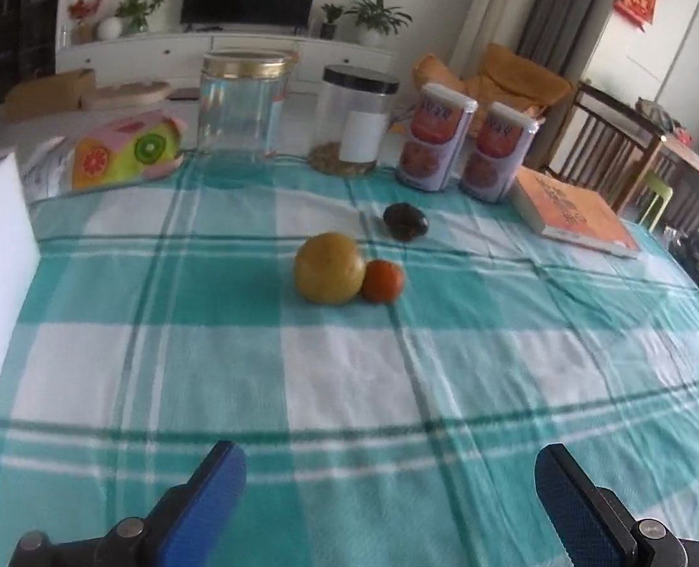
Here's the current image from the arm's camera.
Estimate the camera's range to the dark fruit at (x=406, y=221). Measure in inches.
13.4
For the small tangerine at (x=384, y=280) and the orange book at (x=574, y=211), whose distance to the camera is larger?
orange book
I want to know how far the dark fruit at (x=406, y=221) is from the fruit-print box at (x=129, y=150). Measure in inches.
11.1
